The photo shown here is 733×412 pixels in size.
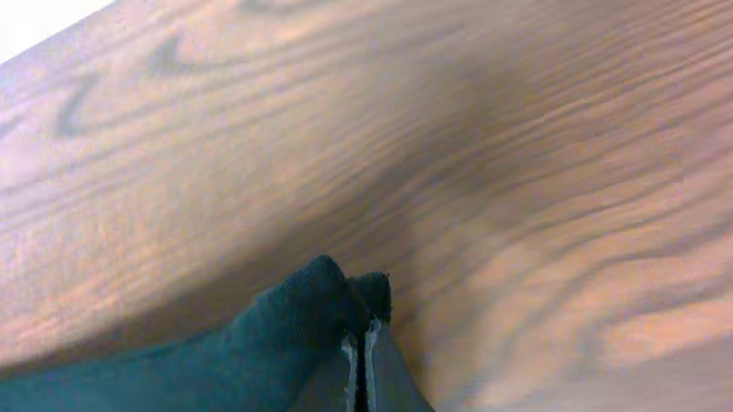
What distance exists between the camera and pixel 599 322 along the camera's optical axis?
183 mm

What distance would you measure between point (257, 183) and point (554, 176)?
0.164 m

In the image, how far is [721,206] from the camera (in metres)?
0.181

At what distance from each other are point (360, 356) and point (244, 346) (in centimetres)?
16.4

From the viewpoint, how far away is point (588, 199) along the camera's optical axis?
0.195 metres

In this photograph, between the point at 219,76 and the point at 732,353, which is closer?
the point at 732,353

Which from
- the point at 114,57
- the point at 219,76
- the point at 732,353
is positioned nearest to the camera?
the point at 732,353

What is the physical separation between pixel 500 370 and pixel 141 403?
200 mm

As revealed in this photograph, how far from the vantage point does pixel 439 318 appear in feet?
0.659

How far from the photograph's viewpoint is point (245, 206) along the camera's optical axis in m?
0.241

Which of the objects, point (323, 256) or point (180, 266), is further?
point (180, 266)

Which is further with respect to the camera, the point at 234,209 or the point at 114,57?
the point at 114,57

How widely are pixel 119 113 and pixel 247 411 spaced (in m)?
0.219

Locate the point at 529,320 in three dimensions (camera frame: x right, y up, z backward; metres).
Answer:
(0.077, -0.054, -0.190)

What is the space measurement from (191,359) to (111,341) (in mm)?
61

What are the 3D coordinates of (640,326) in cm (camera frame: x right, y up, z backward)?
(12.2, -5.4, -17.9)

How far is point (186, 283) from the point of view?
0.788ft

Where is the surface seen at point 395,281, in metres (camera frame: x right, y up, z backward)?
(0.015, -0.039, -0.210)

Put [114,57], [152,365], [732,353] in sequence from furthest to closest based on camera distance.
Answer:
[114,57] > [152,365] > [732,353]

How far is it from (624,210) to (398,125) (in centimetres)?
12.0

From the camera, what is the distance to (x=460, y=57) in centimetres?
22.6

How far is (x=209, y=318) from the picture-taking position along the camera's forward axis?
23.2 cm

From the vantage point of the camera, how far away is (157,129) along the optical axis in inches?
10.64
